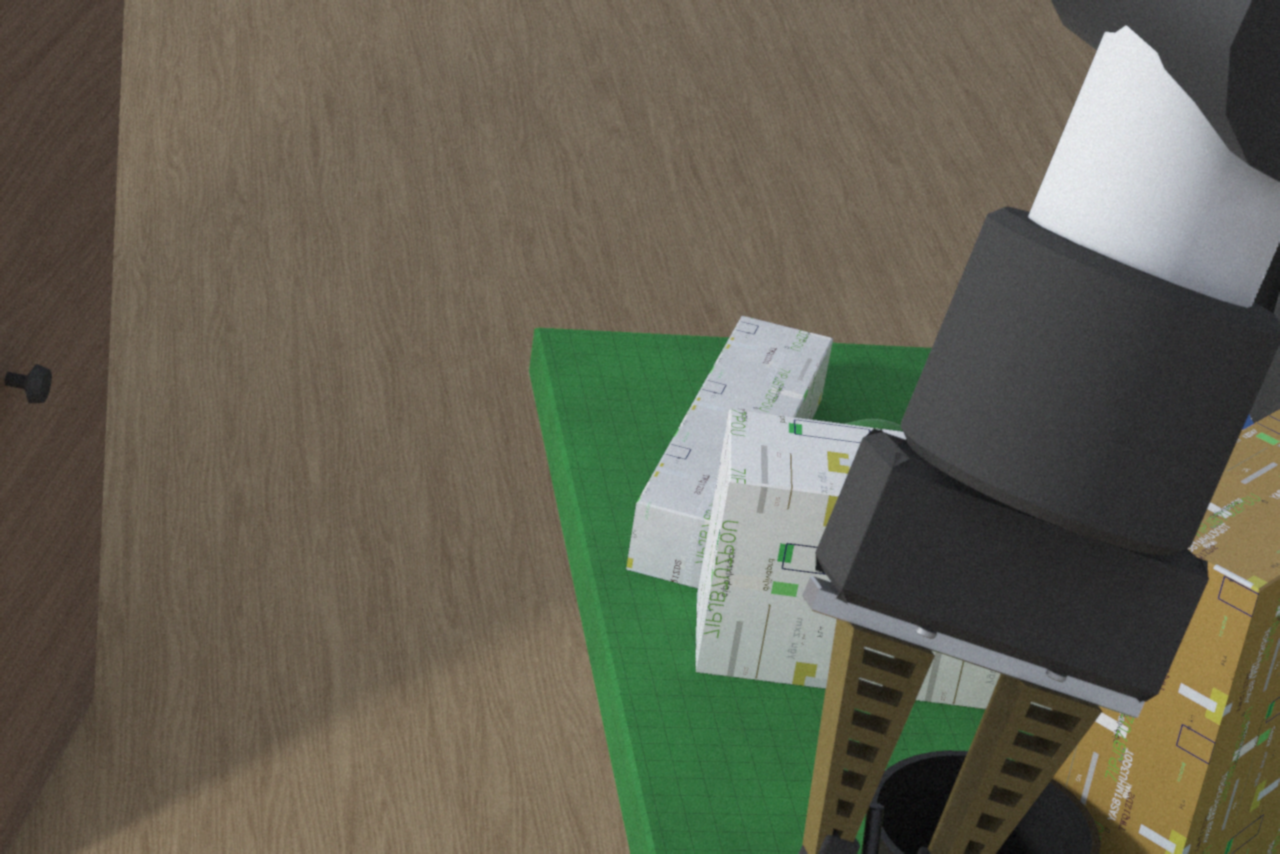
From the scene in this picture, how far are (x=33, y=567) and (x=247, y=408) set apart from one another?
72.9cm

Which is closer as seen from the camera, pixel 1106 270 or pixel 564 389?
pixel 1106 270

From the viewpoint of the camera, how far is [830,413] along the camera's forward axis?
4.716 ft

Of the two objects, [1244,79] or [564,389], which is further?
[564,389]

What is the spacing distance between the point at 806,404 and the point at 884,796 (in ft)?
1.377

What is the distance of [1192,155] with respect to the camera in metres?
0.607

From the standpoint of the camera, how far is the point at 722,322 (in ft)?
10.120

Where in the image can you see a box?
(692, 459)

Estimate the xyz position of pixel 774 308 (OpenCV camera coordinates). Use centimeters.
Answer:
(15.1, -13.3, 313.1)

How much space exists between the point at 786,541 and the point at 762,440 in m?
0.048

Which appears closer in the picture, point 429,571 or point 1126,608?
point 1126,608

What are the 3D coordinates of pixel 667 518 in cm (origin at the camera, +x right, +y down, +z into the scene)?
(1.3, 4.2, 126.4)

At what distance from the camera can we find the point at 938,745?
1.196 m

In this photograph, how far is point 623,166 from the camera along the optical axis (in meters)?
3.407

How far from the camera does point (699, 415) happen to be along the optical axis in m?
1.340

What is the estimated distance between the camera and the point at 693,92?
143.14 inches

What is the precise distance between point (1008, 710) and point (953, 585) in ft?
0.129

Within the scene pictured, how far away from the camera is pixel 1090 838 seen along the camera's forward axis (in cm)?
97.8
